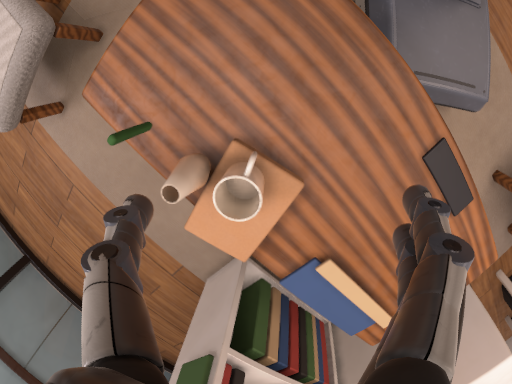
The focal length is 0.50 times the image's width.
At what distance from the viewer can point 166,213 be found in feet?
3.73

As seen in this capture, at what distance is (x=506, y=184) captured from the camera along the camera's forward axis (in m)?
0.77

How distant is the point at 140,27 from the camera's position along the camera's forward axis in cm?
45.0

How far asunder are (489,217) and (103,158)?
79.37 inches

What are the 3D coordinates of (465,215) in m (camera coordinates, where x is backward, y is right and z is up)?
(-0.544, 0.589, -0.066)

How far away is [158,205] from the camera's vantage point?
1.12 m

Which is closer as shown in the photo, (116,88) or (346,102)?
(346,102)

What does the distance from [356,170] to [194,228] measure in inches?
15.83

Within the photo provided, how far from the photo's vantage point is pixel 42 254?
1461 millimetres

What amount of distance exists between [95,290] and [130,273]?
0.74 inches

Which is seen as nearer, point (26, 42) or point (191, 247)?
point (26, 42)

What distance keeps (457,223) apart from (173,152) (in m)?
0.78

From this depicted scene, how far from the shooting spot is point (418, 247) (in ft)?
0.25

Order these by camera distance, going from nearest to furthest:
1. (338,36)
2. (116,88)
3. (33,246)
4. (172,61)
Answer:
(338,36), (172,61), (116,88), (33,246)

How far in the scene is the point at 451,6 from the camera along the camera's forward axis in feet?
1.48

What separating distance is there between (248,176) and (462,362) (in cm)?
104.3

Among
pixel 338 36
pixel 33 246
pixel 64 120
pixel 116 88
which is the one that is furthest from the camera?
pixel 33 246

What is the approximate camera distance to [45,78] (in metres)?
0.91

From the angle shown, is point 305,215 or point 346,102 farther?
point 305,215

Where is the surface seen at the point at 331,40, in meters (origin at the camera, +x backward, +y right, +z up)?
(-0.432, 0.151, 0.304)

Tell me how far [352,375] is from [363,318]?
52.3 centimetres

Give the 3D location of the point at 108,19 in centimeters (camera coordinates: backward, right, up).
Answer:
(-79.2, -63.8, 74.7)

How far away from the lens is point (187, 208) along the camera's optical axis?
1.11 metres
